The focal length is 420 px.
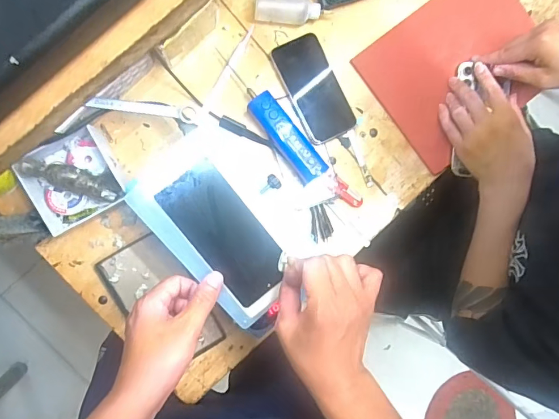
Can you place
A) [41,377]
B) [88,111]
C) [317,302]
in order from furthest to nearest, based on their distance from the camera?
[41,377] > [88,111] > [317,302]

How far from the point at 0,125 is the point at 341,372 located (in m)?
0.321

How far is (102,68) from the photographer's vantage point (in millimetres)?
166

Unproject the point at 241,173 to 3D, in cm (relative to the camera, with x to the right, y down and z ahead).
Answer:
(-5.0, -4.7, 54.3)

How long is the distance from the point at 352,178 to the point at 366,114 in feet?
0.296

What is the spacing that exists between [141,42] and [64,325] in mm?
1351

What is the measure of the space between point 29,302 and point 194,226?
3.585 ft

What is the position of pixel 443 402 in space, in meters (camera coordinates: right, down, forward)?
(0.530, 0.623, 1.347)

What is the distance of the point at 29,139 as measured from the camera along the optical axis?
169 millimetres

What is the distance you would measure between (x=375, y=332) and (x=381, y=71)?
0.986m

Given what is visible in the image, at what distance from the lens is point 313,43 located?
559 millimetres

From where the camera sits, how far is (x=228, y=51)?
0.551 m

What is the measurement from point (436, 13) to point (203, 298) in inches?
19.52

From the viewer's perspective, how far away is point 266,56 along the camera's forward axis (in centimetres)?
55.8

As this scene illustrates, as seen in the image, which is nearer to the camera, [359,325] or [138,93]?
[359,325]

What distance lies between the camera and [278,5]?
1.747 feet

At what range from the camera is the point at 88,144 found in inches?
20.82

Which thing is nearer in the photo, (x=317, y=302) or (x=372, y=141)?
(x=317, y=302)

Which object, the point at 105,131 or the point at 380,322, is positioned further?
the point at 380,322

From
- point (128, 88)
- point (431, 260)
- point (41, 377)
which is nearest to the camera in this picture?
point (128, 88)

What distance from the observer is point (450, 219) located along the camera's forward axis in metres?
0.734

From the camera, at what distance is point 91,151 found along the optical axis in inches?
20.95

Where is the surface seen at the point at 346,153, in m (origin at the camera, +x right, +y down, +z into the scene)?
(0.092, -0.078, 0.580)
